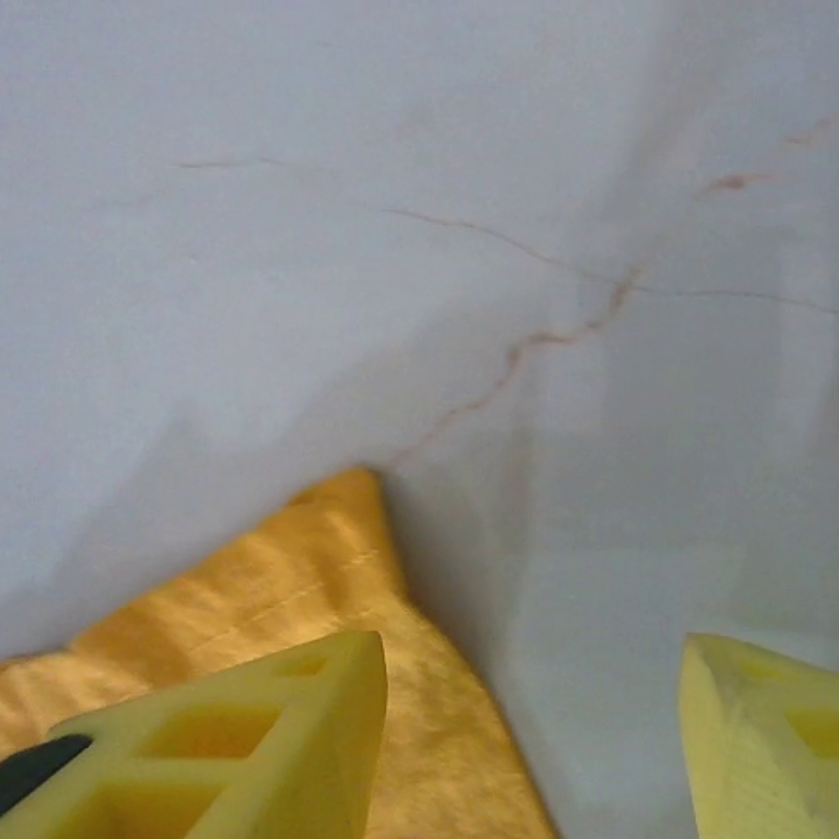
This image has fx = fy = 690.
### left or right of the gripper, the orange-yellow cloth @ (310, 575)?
Left.

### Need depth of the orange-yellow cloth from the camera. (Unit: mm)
About 114 mm.

